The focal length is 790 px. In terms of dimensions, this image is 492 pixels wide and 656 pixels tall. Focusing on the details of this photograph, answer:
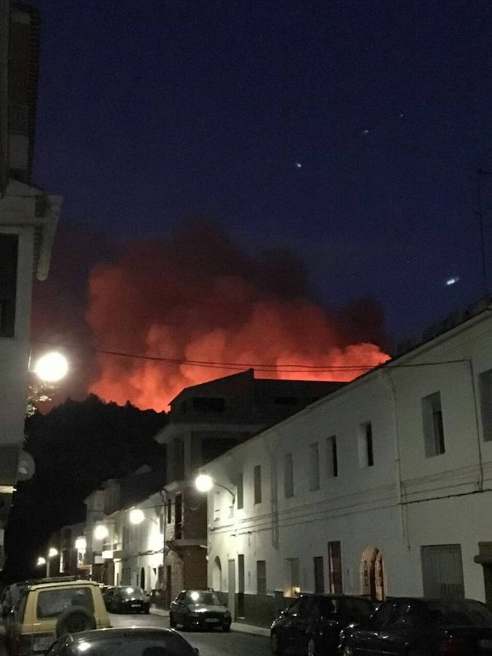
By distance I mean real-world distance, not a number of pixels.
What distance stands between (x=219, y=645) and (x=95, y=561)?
160 ft

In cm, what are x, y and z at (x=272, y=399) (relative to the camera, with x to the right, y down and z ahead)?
(175, 480, 5269)

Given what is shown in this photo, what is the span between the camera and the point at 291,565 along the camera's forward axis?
27.7m

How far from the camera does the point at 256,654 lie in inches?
800

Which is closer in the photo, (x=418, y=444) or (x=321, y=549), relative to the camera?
(x=418, y=444)

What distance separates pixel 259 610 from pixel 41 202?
20708mm

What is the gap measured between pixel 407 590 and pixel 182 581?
2517 centimetres

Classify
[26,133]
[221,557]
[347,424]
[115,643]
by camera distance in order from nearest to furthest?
[115,643] < [26,133] < [347,424] < [221,557]

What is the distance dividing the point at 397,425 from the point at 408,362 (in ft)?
6.00

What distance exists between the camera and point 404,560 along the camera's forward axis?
64.9ft

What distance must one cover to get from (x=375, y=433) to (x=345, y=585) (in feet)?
15.6

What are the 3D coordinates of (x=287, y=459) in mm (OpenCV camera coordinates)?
(1535, 4861, 29125)

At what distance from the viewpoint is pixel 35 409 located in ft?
58.2

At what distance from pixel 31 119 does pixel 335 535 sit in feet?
49.1

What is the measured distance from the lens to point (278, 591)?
28.0 metres

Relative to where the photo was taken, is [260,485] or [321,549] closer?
[321,549]

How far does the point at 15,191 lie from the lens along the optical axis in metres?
14.4

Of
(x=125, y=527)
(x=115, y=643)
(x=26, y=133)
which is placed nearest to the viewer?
(x=115, y=643)

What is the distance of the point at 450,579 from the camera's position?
18062 mm

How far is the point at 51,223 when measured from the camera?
14500 millimetres

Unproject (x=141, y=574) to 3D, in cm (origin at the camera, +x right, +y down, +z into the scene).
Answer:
(-723, 1712, 5469)

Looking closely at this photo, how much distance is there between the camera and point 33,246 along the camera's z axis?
14.9 m

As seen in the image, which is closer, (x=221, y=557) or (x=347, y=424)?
(x=347, y=424)
